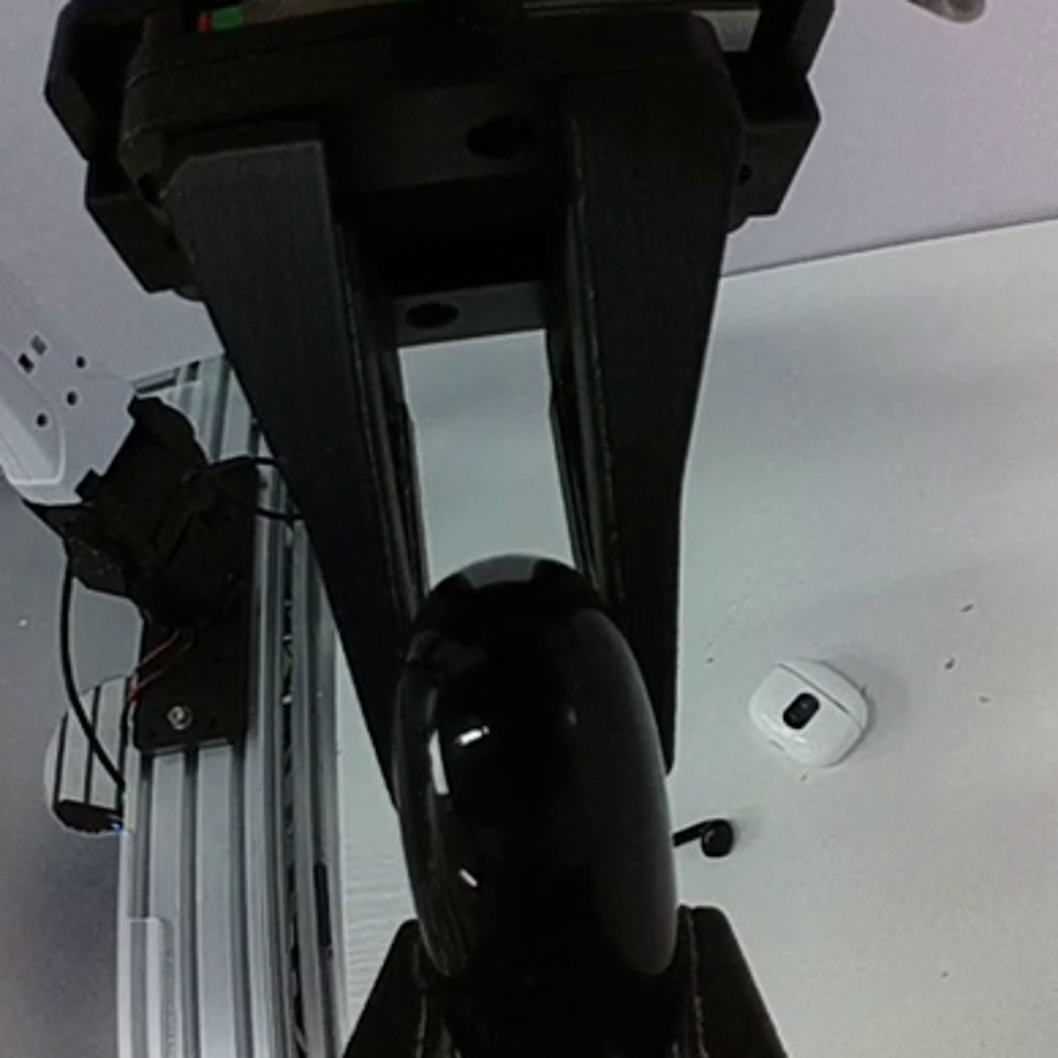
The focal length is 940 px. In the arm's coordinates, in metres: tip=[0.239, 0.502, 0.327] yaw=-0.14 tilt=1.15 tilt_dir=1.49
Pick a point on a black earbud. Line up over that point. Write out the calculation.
Black earbud: pixel (716, 833)
Spot straight below the gripper: (567, 965)
Gap right in the picture: about 0.022 m
Gap up in the picture: about 0.114 m
Picture right, in the arm's axes = (cos(yaw), sin(yaw)) = (cos(-0.14), sin(-0.14)) = (0.990, -0.140)
Picture up, in the arm's axes = (-sin(yaw), cos(yaw)) = (0.140, 0.990)
Move = gap right * picture right + gap up * picture up = 0.022 * (0.990, -0.140) + 0.114 * (0.140, 0.990) = (0.038, 0.110) m
Goal = tip + move = (0.239, 0.502) + (0.038, 0.110) = (0.277, 0.612) m
Distance to move = sqrt(0.038^2 + 0.110^2) = 0.116 m
Lined up already (within 0.02 m)? 0.116 >= 0.02, so no
